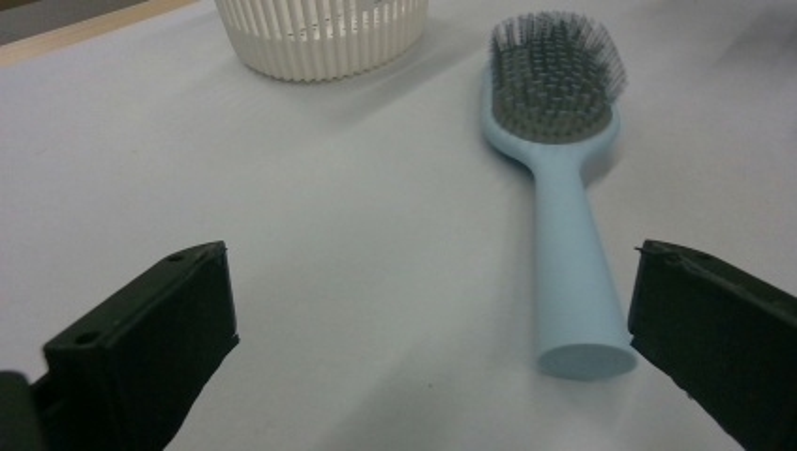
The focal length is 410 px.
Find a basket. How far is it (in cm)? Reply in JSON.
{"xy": [320, 36], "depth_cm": 24.1}
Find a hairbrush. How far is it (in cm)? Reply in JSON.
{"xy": [564, 188], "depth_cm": 18.8}
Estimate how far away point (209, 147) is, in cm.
23.4
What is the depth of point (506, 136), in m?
0.21
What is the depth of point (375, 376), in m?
0.15
